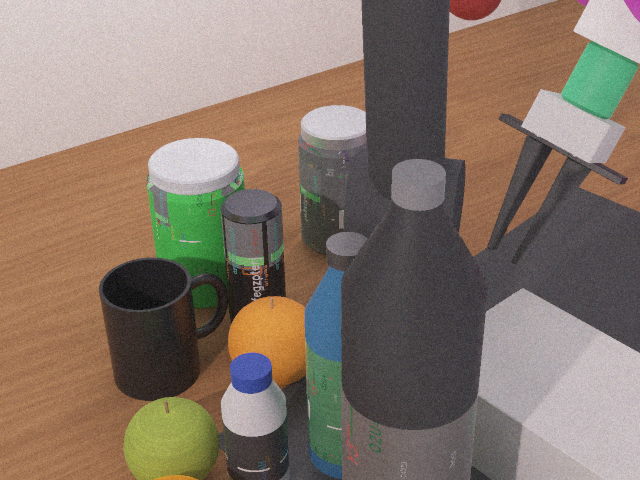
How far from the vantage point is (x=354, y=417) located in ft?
2.114

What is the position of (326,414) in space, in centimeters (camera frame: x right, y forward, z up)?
(0.5, 76.4, -13.0)

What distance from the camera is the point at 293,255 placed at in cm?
104.9

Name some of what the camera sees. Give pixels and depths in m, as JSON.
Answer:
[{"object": "jar", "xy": [327, 169], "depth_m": 0.983}]

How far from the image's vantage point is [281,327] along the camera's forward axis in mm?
845

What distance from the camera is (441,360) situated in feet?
1.953

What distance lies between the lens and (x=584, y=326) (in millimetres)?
828

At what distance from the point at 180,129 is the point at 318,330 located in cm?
61.6

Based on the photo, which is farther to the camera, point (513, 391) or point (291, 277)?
point (291, 277)

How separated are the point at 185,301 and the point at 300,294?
0.178 m

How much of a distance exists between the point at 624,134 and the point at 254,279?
1.901ft

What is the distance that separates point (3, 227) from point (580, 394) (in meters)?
0.646

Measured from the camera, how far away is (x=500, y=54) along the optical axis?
1.450 meters

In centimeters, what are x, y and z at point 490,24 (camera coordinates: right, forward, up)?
(25.6, 154.0, 32.4)

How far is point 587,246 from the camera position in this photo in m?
1.053

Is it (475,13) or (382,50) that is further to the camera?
(475,13)

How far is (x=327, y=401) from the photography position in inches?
29.76
